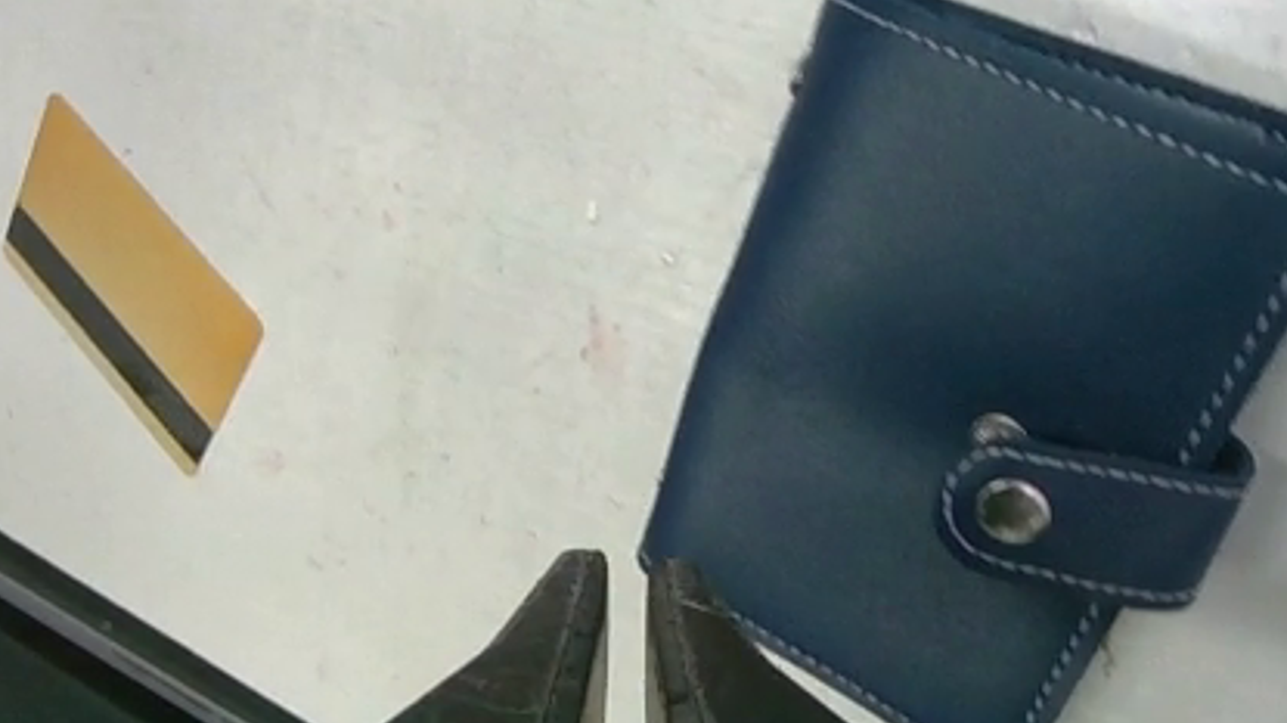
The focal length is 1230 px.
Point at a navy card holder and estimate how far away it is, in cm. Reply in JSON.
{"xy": [1031, 259], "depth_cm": 16.5}
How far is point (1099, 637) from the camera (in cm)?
17.6
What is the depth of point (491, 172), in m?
0.23
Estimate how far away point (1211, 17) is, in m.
0.16
